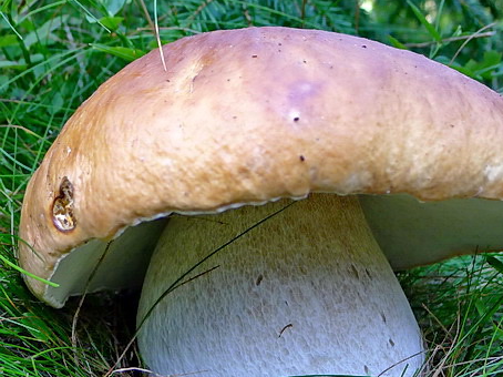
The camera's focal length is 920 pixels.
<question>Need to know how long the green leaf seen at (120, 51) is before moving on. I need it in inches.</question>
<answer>0.8</answer>
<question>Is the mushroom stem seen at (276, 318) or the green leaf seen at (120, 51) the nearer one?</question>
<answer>mushroom stem</answer>
